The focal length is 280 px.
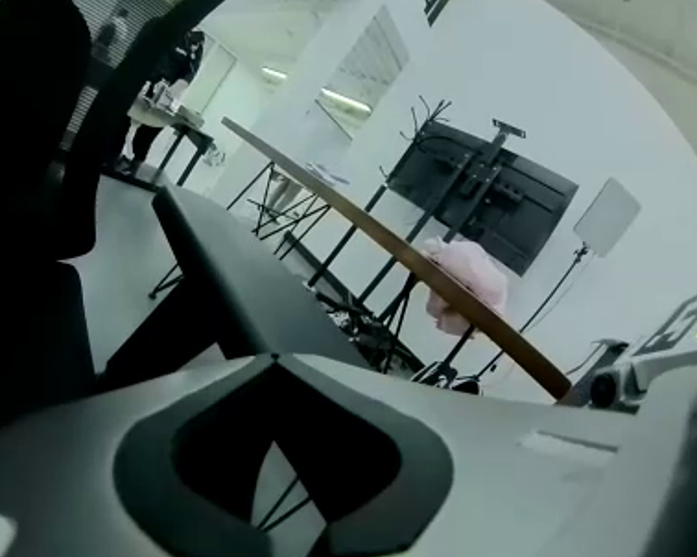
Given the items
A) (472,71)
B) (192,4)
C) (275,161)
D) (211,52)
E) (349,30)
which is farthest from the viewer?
(211,52)

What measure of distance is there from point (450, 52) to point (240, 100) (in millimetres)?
4236

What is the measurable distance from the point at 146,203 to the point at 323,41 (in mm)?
1808

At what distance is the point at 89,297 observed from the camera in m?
0.678

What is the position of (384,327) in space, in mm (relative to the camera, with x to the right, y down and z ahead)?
(224, 302, 1776)

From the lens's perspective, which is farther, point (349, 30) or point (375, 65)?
point (375, 65)

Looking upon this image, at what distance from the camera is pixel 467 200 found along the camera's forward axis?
1.767 meters

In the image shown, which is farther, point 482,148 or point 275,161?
point 482,148

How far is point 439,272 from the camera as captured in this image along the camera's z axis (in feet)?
1.223

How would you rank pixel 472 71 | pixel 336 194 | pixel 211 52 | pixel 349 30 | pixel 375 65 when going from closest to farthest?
1. pixel 336 194
2. pixel 349 30
3. pixel 472 71
4. pixel 375 65
5. pixel 211 52

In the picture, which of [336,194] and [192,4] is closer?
[192,4]

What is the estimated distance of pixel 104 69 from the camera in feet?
0.551

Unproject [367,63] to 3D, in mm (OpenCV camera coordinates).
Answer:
(426, -2983, 3267)

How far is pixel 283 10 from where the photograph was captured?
98.88 inches

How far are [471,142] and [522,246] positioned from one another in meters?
0.775

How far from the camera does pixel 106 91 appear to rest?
18.3 cm

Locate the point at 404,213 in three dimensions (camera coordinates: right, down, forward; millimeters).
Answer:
(441, -490, 2127)

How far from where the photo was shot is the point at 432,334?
87.17 inches

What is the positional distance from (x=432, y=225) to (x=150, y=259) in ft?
5.885

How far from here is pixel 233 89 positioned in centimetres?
449.4

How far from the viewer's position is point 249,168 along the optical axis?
1.990 meters

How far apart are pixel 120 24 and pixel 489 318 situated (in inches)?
21.67

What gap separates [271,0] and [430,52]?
7.565 ft
